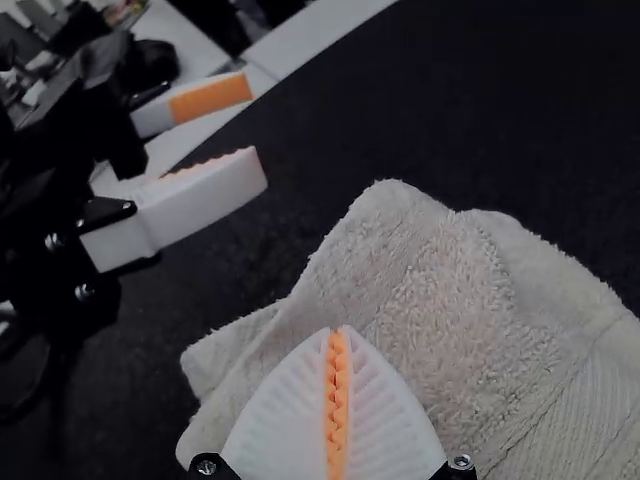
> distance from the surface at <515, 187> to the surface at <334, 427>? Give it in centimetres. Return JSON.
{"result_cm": 14.8}
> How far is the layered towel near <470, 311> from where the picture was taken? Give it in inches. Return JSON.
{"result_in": 6.3}
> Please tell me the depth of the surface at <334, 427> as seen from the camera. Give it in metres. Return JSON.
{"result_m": 0.099}
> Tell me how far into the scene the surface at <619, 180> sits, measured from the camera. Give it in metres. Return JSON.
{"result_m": 0.183}
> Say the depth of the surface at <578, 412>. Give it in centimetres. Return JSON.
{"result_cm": 13.7}
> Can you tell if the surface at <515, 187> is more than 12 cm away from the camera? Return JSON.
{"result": true}
